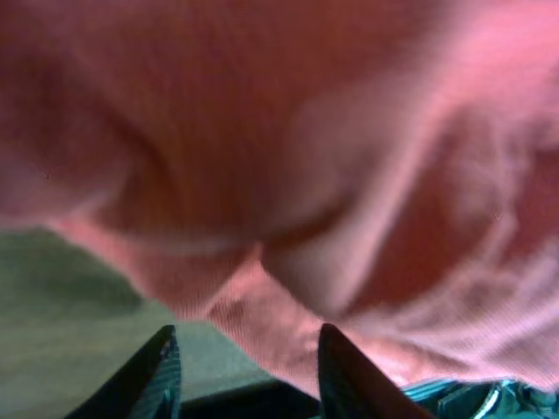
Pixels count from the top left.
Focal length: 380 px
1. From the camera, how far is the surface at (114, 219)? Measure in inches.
2.8 inches
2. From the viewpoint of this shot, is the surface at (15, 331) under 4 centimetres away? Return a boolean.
false
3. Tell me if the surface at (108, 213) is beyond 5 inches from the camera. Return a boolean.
false
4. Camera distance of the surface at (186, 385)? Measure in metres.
0.147 metres
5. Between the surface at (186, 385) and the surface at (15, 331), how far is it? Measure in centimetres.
8.1 centimetres
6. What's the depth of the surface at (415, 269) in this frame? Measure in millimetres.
103 millimetres
